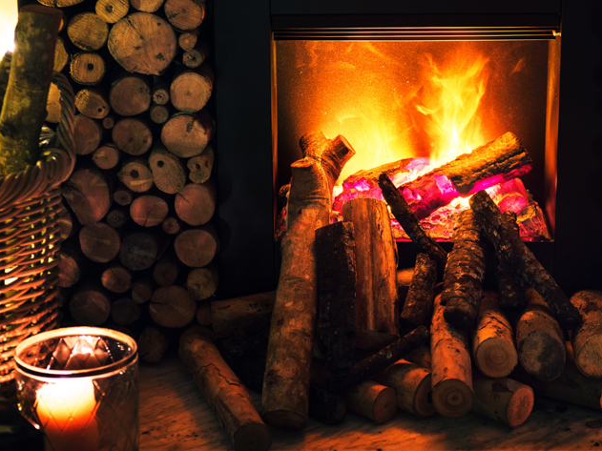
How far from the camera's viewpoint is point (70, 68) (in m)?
2.16

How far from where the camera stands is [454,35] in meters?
2.32

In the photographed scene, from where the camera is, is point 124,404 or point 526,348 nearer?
point 124,404

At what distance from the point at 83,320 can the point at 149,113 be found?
0.82 meters

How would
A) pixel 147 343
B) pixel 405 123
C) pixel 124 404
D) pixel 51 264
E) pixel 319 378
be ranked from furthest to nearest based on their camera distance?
pixel 405 123
pixel 147 343
pixel 319 378
pixel 51 264
pixel 124 404

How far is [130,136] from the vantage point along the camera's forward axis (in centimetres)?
222

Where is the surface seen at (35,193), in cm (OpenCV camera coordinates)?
(-62, -8, 142)

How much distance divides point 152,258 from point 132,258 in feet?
0.24

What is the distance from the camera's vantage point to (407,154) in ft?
9.03

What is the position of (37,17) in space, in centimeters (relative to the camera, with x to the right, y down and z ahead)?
(-63, -50, 145)

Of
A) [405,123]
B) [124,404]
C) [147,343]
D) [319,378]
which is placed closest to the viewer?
[124,404]

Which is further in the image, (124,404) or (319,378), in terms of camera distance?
(319,378)

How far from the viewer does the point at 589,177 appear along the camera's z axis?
2.28 m

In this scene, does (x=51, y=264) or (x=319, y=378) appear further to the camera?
(x=319, y=378)

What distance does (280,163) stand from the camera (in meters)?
2.68

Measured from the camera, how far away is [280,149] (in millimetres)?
2681

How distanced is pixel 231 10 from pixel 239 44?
0.40ft

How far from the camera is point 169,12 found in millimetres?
2108

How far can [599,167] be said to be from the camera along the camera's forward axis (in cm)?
228

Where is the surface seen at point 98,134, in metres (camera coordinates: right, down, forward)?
(-0.73, -0.33, 2.19)

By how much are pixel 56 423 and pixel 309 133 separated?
1.70 m

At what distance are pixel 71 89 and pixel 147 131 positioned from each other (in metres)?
0.59

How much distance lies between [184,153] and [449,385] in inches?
47.3
